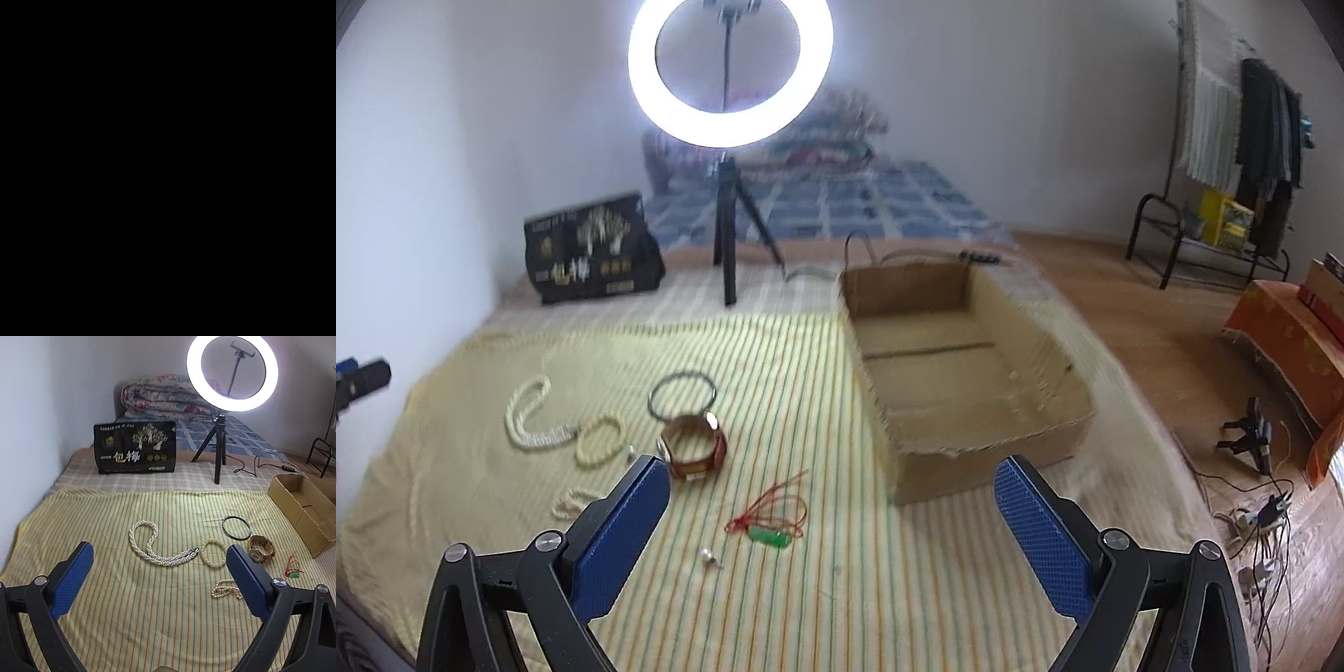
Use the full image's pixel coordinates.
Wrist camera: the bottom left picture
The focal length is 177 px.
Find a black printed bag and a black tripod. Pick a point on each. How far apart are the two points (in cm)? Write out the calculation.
Black printed bag: at (134, 451), depth ≈ 48.6 cm
Black tripod: at (219, 441), depth ≈ 47.6 cm
Gap across the image ≈ 24.8 cm
Depth gap = 48.6 − 47.6 = 1.0 cm
Total distance = √(gap across the image² + depth gap²) = √(24.8² + 1.0²) = 24.8 cm
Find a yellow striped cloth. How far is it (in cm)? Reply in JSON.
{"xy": [129, 601], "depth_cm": 22.9}
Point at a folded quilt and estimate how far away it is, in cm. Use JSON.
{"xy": [166, 398], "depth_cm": 105.5}
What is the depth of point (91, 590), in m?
0.236
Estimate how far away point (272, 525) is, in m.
0.354
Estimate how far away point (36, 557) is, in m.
0.262
